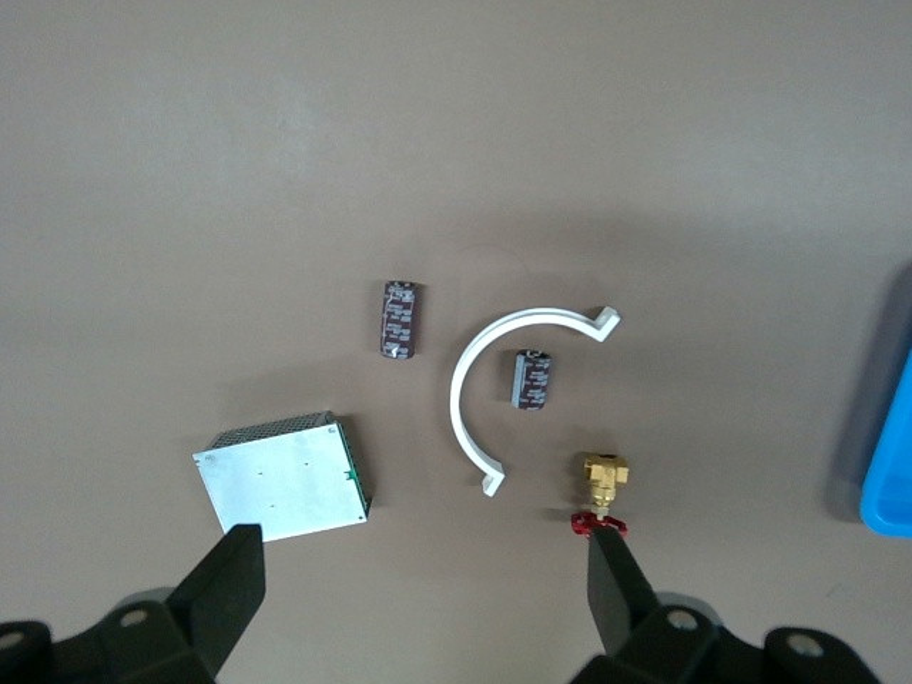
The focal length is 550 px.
Aligning with the white curved clamp located at x=596, y=328. Lateral correction? Vertical correction? No need to be exact. Answer: Move 0.12 m to the right and 0.05 m up.
How far is the fingertip position from the grey metal plate located at x=289, y=483? No need to be exact. Answer: Estimated at 0.35 m.
Where do I need to move, side to side and up and down, to be pointing at the dark electrolytic capacitor located at x=533, y=364? No need to be exact. Answer: About 0.07 m to the right and 0.02 m up.
